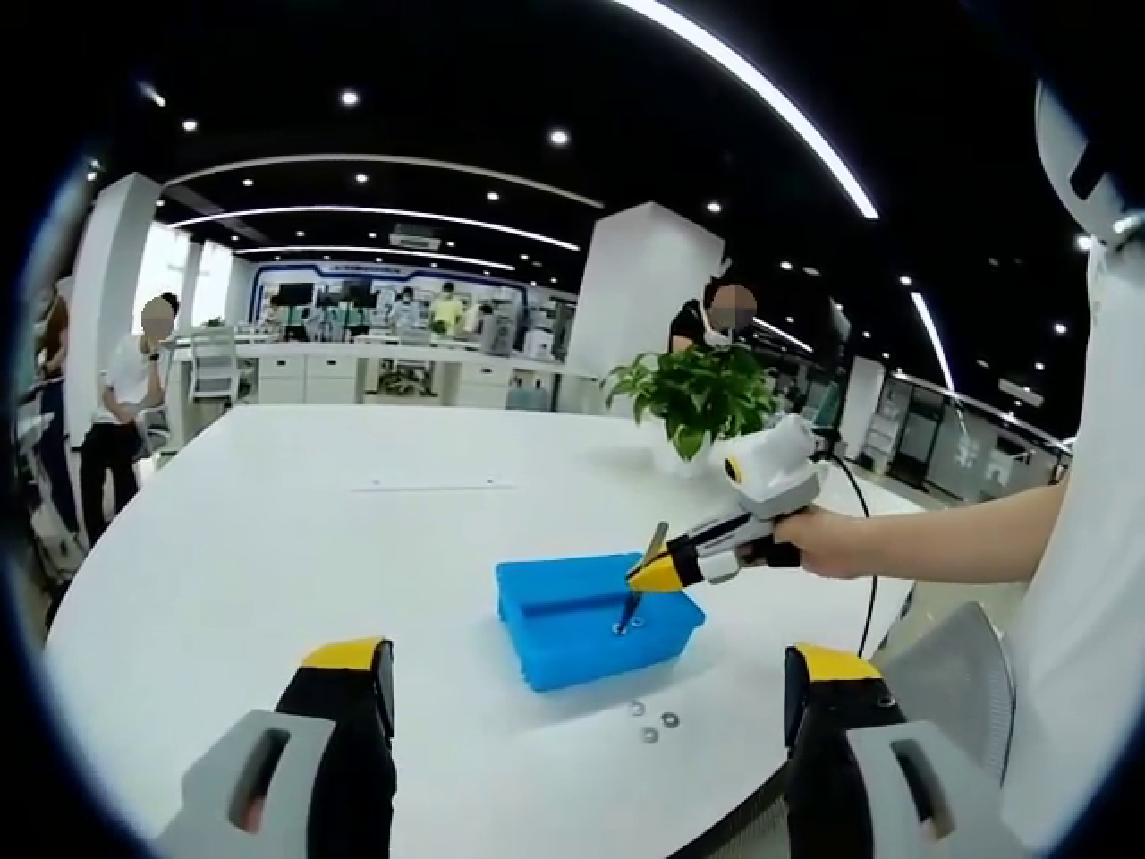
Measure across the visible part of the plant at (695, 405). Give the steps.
Physical size ≈ 20.6 cm
Opposite edges: (674, 354), (710, 439)
Size in the image = √((710 − 674)² + (439 − 354)²) = 92 px
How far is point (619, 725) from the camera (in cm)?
24.4
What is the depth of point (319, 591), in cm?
28.9
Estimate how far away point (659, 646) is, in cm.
30.3
